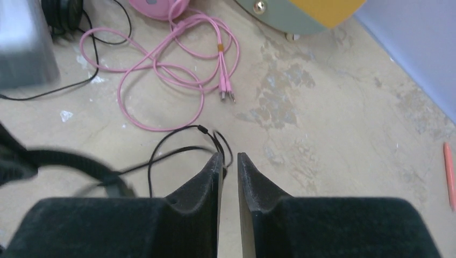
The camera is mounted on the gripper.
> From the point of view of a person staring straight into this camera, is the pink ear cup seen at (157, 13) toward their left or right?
right
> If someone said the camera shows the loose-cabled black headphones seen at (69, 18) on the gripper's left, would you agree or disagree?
agree
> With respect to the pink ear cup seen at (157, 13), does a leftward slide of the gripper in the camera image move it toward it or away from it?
toward it
